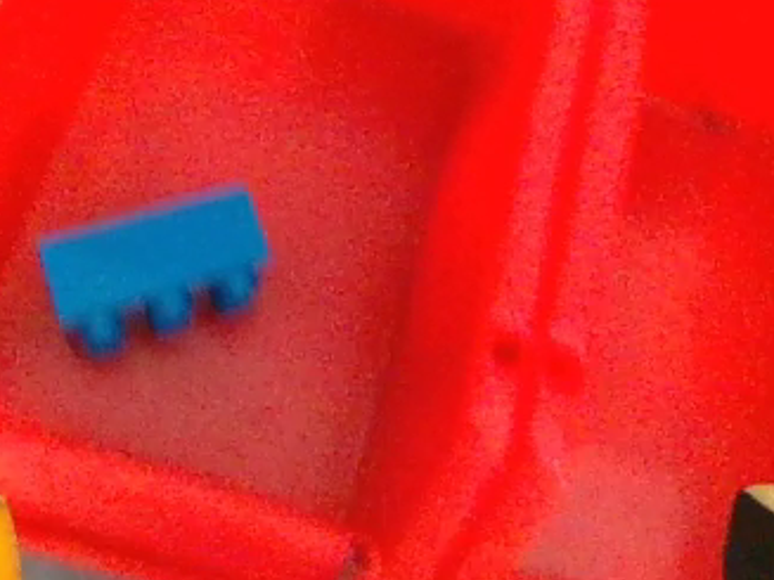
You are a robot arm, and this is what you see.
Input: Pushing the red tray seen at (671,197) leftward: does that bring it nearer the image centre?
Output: yes
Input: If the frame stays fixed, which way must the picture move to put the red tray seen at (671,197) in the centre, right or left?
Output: left
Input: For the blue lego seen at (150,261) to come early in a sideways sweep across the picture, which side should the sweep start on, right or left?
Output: left
